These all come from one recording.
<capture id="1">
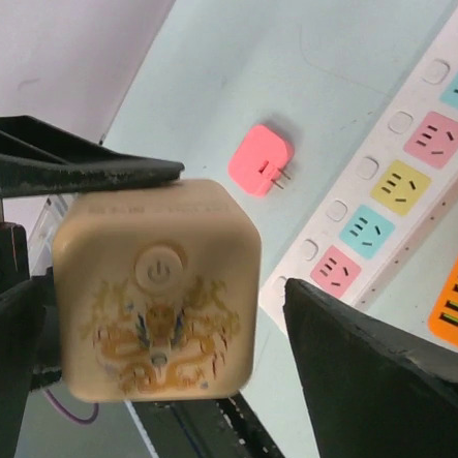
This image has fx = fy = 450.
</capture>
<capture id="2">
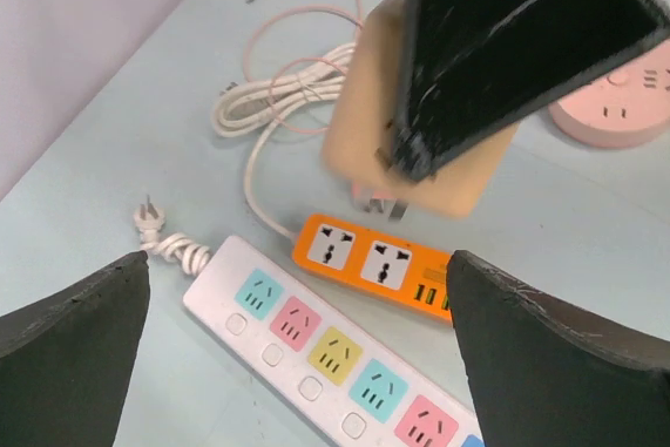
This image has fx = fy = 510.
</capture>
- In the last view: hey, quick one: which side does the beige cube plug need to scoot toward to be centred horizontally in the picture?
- left
